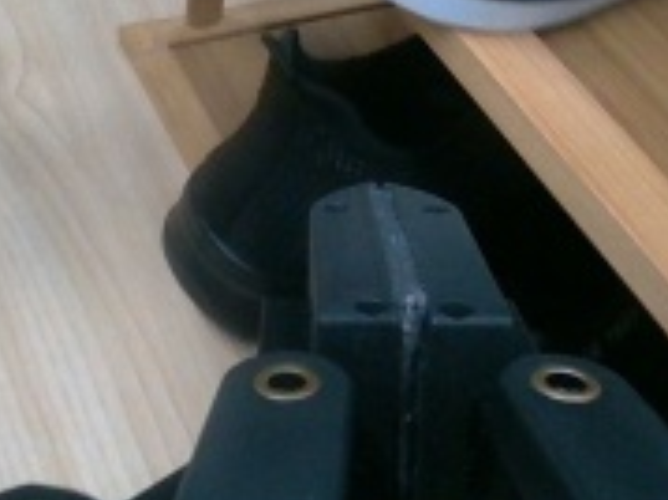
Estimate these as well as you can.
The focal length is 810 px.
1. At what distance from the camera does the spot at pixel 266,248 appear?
about 29.6 cm
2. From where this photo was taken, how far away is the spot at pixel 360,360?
about 8.3 cm
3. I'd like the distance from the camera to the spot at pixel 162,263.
about 35.8 cm
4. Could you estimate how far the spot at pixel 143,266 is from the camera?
about 35.5 cm
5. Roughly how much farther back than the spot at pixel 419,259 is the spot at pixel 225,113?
about 31.4 cm
